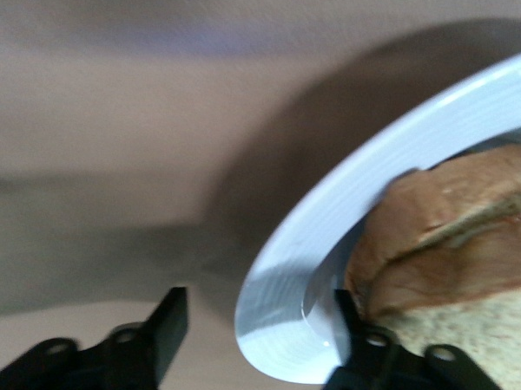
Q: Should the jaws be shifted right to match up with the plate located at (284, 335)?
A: yes
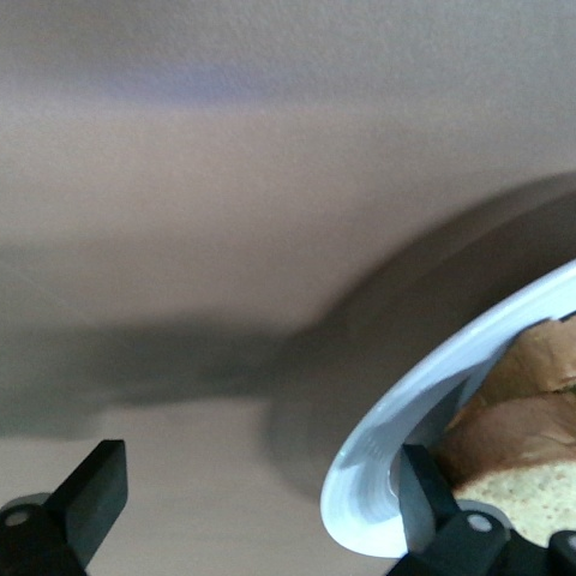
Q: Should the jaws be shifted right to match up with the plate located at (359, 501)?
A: yes
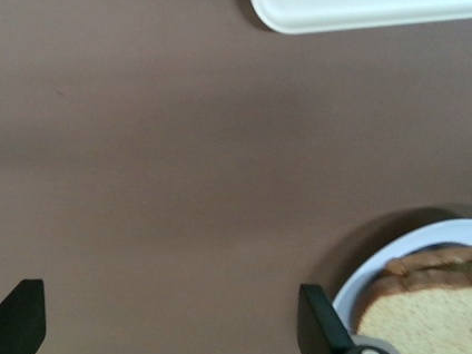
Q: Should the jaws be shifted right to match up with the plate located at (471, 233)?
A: yes
